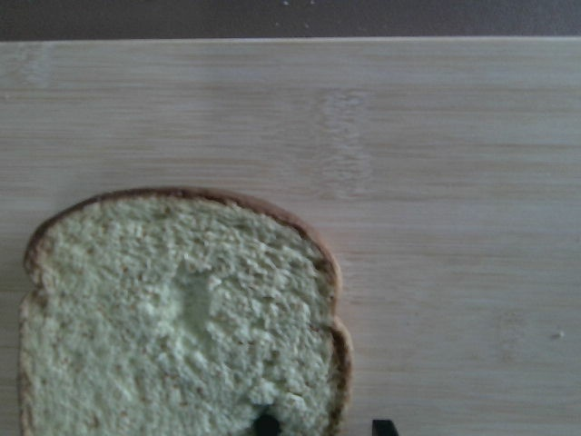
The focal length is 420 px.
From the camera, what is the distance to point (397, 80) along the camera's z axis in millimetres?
148

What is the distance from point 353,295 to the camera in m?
0.159

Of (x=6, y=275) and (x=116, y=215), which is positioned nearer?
(x=116, y=215)

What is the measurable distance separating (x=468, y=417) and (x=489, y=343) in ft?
0.101

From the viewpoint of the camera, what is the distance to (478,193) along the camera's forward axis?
0.500 feet

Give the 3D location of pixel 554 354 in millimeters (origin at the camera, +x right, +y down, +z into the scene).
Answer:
(100, 53, 159)

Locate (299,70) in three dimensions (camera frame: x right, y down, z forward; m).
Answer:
(0.003, -0.052, 0.149)

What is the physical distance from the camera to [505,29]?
0.496 feet

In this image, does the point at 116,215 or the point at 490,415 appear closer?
the point at 116,215

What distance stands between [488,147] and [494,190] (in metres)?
0.016

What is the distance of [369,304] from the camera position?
159 millimetres

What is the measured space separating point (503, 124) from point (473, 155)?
0.048 feet

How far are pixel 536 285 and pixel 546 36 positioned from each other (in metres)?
0.091

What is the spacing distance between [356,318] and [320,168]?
0.192 ft

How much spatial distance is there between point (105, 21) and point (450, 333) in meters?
0.176

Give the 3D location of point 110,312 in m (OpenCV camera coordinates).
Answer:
(-0.062, 0.033, 0.143)

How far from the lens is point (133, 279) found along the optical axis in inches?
5.61

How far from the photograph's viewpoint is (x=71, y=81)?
15.3 cm

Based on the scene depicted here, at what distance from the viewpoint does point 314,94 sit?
0.150 m

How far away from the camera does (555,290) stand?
0.156m
